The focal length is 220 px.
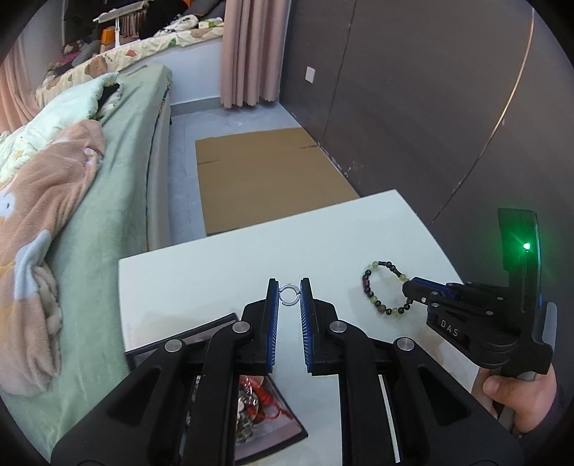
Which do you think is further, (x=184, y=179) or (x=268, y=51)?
(x=268, y=51)

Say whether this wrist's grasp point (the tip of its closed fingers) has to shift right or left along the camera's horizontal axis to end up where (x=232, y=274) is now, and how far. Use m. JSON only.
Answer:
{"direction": "left", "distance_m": 0.060}

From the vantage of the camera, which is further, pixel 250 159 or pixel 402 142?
pixel 250 159

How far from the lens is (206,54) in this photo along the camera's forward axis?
106.0 centimetres

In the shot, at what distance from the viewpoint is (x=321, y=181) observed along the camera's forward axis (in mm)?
1033

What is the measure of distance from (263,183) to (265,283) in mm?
797

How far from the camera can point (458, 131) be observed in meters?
0.451

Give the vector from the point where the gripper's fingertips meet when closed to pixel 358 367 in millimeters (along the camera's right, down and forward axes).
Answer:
(23, 8, -74)

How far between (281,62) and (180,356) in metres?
1.715

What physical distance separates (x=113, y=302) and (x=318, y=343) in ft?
0.843

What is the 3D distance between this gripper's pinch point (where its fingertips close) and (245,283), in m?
0.115

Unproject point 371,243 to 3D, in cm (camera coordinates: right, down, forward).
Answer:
(11.5, 1.7, 28.4)

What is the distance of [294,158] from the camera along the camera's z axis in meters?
1.120

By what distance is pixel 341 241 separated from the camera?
0.280m

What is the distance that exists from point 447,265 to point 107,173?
0.629 meters

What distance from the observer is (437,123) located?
0.514 m

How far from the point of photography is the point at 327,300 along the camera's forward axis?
0.762 feet

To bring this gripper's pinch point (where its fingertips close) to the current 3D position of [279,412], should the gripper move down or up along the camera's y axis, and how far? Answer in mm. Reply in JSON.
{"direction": "down", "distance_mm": 110}

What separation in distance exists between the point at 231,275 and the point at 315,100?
1.208 metres

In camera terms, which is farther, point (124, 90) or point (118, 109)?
point (124, 90)

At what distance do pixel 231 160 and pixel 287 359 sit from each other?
103.2 cm

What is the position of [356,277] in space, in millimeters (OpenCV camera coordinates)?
(83, 56, 252)

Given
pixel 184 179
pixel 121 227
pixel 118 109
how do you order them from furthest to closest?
1. pixel 184 179
2. pixel 118 109
3. pixel 121 227

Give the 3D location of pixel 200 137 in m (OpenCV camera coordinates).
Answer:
(-0.525, -0.561, 1.178)

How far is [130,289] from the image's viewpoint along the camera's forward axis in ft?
0.666

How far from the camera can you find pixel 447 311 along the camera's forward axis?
137mm

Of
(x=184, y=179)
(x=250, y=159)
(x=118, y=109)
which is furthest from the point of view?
(x=250, y=159)
